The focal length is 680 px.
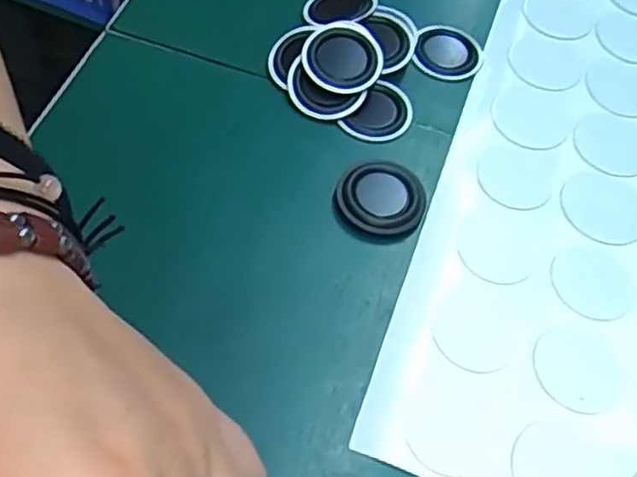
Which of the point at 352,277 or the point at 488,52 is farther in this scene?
the point at 488,52

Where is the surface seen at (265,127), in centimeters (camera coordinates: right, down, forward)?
(-2.6, -5.4, 32.8)

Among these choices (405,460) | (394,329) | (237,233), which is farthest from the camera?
(237,233)

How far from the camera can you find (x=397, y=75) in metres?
0.34

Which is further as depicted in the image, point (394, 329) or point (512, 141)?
point (512, 141)

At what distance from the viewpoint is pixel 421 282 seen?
283mm

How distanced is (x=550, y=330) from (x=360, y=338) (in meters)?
0.08

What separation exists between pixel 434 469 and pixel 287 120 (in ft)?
0.55

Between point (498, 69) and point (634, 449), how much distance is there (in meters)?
0.19

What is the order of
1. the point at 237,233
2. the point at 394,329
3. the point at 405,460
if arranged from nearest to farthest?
the point at 405,460
the point at 394,329
the point at 237,233

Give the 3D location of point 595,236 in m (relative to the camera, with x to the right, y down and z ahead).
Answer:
(0.121, -0.001, 0.301)

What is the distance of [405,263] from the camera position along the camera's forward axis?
29.0cm

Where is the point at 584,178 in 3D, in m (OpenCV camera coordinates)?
(0.123, -0.028, 0.319)

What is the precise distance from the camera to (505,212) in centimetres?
30.4

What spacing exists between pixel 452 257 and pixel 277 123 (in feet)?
0.35

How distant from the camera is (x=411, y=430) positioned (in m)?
0.25

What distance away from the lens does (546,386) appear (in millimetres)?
265

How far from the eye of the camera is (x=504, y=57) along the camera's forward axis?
1.159ft

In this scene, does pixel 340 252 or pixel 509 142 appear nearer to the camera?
pixel 340 252

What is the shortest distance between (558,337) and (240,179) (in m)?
0.15

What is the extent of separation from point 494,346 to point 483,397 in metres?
0.02

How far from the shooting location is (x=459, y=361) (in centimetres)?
26.7

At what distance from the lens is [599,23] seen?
1.209 feet
